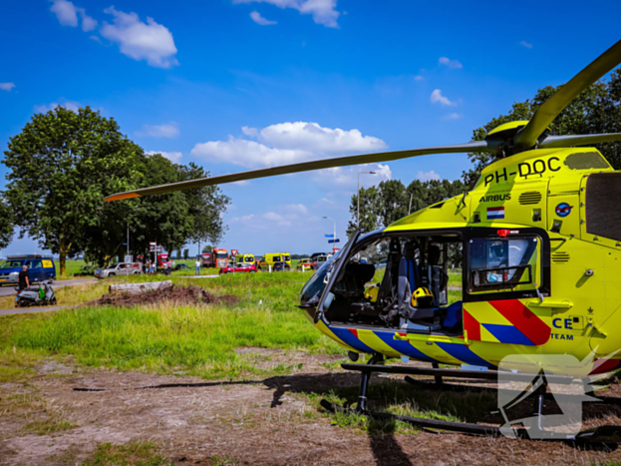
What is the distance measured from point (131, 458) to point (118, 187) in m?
38.6

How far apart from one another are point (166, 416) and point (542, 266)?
507cm

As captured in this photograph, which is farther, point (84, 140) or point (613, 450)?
point (84, 140)

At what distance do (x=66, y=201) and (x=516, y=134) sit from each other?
40.9m

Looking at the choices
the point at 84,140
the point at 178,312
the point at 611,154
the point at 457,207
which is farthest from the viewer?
the point at 84,140

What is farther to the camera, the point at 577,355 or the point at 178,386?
the point at 178,386

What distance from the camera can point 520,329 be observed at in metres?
4.71

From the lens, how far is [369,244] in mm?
6203

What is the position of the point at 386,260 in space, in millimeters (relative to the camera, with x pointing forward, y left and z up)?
(6856, -1231, -456)

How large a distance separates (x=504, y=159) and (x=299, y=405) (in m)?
4.40

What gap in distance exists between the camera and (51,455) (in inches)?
175

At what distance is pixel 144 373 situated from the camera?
8083 millimetres

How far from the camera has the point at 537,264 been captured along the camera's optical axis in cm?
470

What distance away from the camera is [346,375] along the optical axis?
7.95m

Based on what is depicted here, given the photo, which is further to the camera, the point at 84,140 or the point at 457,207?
the point at 84,140

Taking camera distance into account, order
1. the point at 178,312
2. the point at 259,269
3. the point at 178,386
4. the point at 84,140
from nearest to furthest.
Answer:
the point at 178,386, the point at 178,312, the point at 84,140, the point at 259,269

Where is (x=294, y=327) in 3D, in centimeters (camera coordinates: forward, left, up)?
(1199, 46, -270)

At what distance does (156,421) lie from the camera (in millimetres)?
5473

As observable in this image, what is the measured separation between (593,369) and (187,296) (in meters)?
15.2

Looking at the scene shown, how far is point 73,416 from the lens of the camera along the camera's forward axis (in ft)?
18.7

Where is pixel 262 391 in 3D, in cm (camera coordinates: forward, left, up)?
(686, 78, -259)

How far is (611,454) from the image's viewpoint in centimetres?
431

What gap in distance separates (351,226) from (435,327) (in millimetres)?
54695
